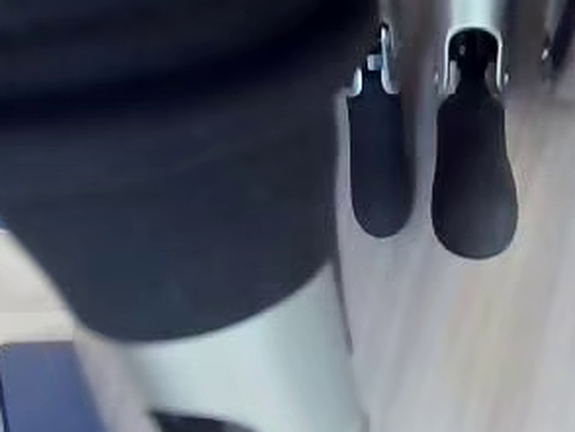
If you stretched a string from point (327, 204) straight to point (343, 331), how long would it be? Measure in cm. Write numbers in words.
Answer: three centimetres
please estimate depth for point (282, 276)
Measure in cm. Write numbers in words.
Answer: five centimetres
Please determine whether point (333, 374) is closer to the camera than point (327, 204).
Answer: no
How far from the camera would you say point (247, 429) is? Measure in cm. Write numbers in words.
Answer: seven centimetres
